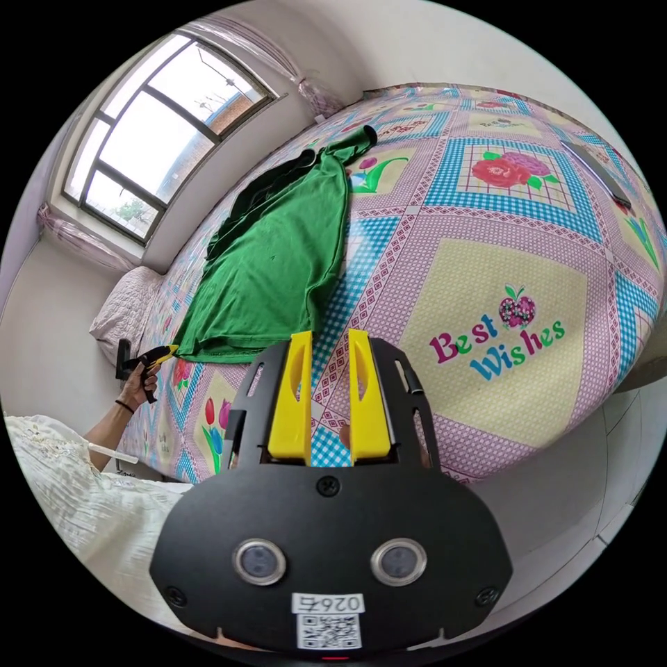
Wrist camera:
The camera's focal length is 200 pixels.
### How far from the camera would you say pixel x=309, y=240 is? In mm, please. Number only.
261

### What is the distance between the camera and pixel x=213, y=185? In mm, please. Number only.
1295

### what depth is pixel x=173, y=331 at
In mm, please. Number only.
540

